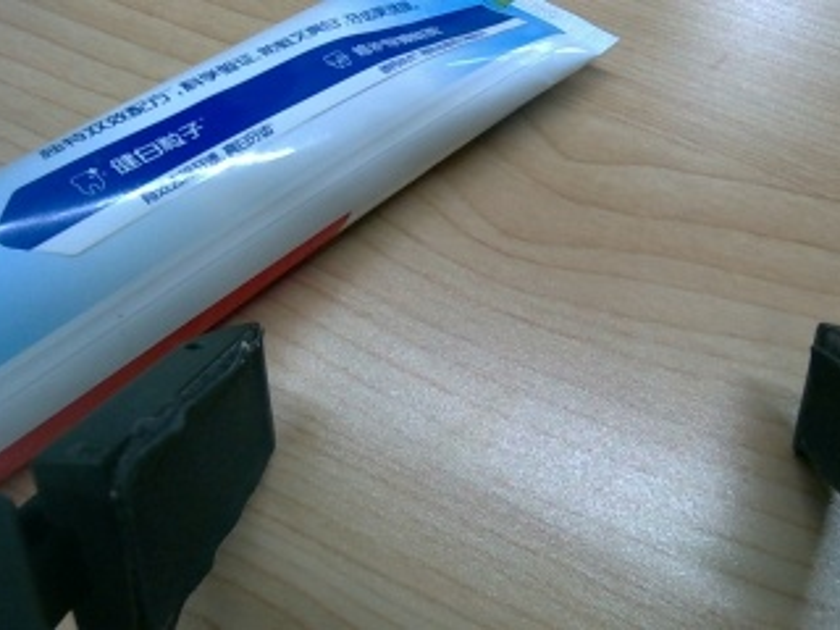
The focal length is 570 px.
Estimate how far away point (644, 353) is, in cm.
10.8
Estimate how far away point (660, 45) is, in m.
0.146
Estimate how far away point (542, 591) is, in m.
0.090
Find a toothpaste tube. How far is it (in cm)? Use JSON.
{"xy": [106, 245], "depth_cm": 8.5}
